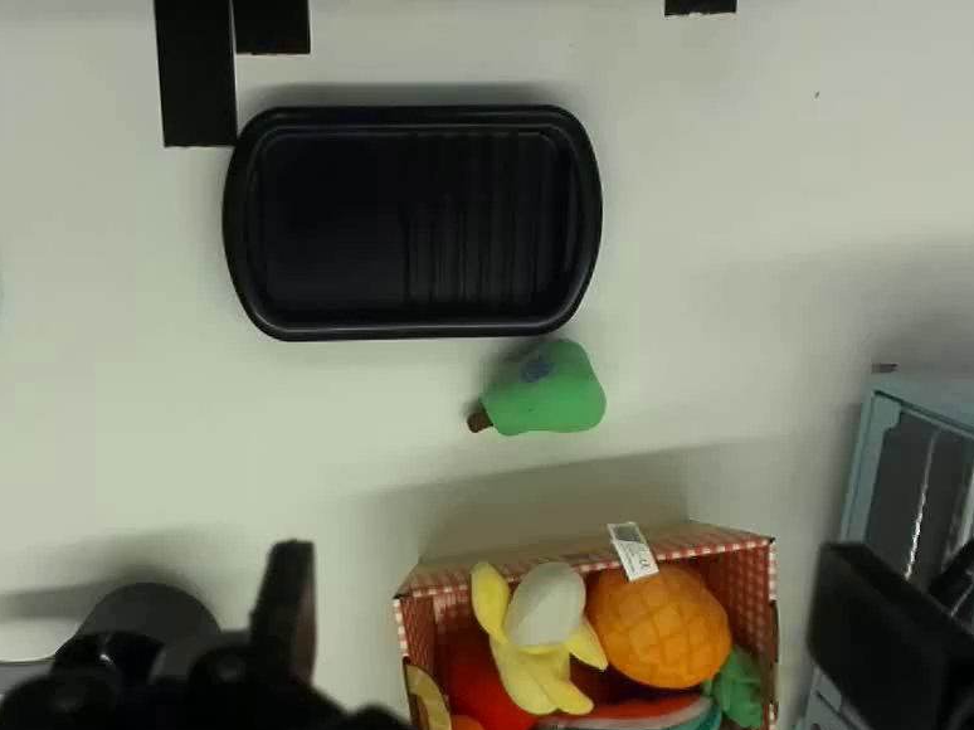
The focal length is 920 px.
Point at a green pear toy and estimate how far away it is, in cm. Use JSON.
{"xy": [548, 390], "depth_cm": 63.9}
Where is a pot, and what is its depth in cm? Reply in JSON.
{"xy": [149, 613], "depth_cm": 65.6}
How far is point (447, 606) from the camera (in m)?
0.736
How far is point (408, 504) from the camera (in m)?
0.717
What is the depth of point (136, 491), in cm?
69.5
